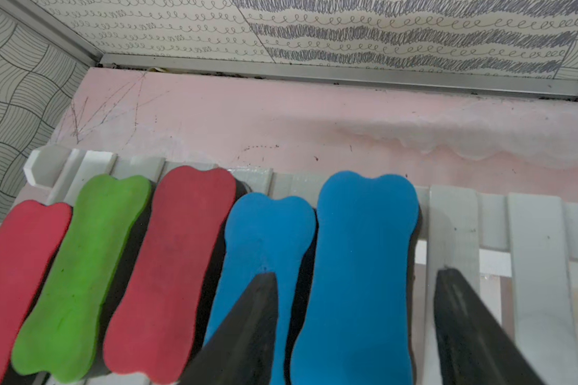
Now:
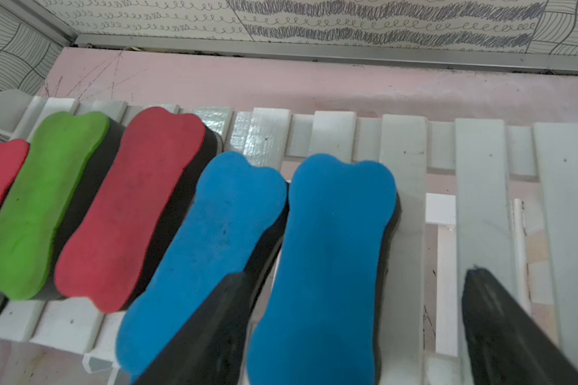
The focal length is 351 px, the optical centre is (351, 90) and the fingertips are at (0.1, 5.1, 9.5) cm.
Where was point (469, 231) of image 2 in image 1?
[529, 323]
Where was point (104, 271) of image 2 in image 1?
[155, 343]
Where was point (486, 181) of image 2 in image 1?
[545, 267]
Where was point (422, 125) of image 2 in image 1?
[472, 198]
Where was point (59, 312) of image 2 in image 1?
out of view
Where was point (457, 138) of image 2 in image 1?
[511, 215]
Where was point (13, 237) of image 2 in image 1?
[59, 312]
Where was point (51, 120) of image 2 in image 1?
[93, 183]
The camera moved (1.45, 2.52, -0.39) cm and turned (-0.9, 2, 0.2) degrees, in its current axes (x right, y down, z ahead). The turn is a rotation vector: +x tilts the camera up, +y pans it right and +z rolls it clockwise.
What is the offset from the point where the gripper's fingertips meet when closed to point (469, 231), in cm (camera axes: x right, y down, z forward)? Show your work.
Same point in image 1: (529, 323)
Lens distortion: small
Without the rotation = (529, 323) rotated by (0.9, -2, -0.2) degrees = (513, 311)
Shift in y = 311 - 231 = 80 px
Pixels from centre = 311 - 90 = 221 px
Depth = (focal length · move down - pixels from centre · move ahead) / shift = (351 · 2.52 - 221 · (-0.39)) / 80 = (884.52 - (-86.19)) / 80 = 970.71 / 80 = 12.1 cm
Right of the camera ≈ 4.1 cm
Down from the camera ≈ 4.5 cm
Offset = (right, down, depth) - fingertips = (4.1, 4.5, 12.1) - (0.1, 5.1, 9.5) = (4.0, -0.6, 2.6) cm
Between the fingers? no
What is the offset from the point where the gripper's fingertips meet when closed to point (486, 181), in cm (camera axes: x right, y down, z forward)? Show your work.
Same point in image 1: (545, 267)
Lens distortion: small
Without the rotation = (545, 267) rotated by (0.9, -2, -0.2) degrees = (528, 256)
Shift in y = 256 - 181 = 75 px
Pixels from centre = 256 - 90 = 166 px
Depth = (focal length · move down - pixels from centre · move ahead) / shift = (351 · 2.52 - 166 · (-0.39)) / 75 = (884.52 - (-64.74)) / 75 = 949.26 / 75 = 12.7 cm
Right of the camera ≈ 4.9 cm
Down from the camera ≈ 3.1 cm
Offset = (right, down, depth) - fingertips = (4.9, 3.1, 12.7) - (0.1, 5.1, 9.5) = (4.8, -2.0, 3.2) cm
Between the fingers? no
